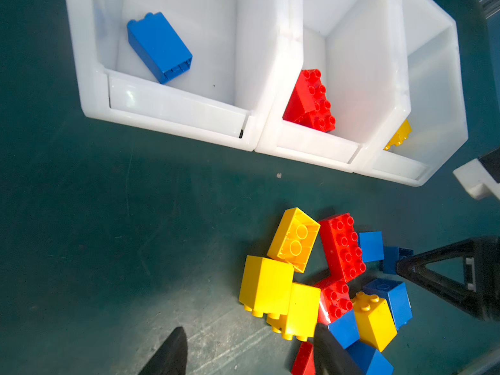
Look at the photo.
### Which object lies further away from the lens, the small yellow brick at (296, 324) or the red lego at (339, 236)?
red lego

### Estimate, in the real 3D scene, the distance from the small yellow brick at (296, 324) to the red lego at (339, 236). In centimeters, please. Number only.
9.4

